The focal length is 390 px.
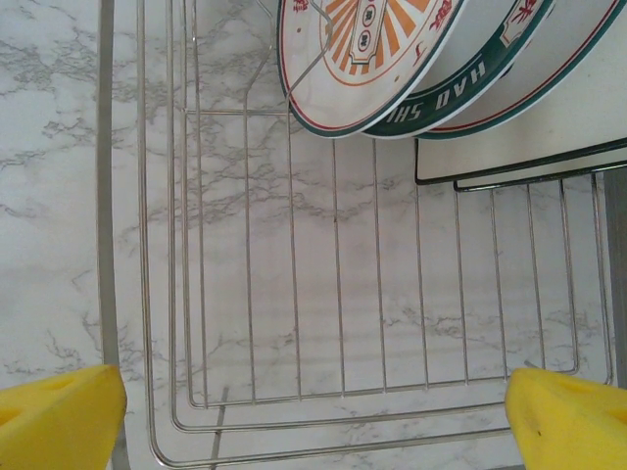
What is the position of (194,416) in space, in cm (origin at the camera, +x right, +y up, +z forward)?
(-8.3, -12.5, 26.8)

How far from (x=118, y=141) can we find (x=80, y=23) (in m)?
0.090

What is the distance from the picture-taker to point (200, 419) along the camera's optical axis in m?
0.268

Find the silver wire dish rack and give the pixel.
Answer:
[148, 295]

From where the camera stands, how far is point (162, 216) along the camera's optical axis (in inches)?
10.79

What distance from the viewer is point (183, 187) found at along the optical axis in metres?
0.277

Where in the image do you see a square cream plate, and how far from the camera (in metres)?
(549, 137), 0.205 metres

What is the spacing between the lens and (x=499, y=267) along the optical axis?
1.005 feet

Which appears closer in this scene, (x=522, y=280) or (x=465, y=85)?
(x=465, y=85)

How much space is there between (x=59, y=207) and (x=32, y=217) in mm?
18

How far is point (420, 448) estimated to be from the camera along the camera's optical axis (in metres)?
0.289

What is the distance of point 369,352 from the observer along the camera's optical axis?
11.33 inches

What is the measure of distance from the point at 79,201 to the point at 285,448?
8.97 inches

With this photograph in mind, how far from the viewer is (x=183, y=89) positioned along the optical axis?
0.923 feet

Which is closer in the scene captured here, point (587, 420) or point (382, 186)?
point (587, 420)

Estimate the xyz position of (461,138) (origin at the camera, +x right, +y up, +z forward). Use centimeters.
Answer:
(9.5, 6.4, 24.6)

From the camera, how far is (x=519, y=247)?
0.310m

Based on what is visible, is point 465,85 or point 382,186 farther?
point 382,186

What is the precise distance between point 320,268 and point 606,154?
0.184m
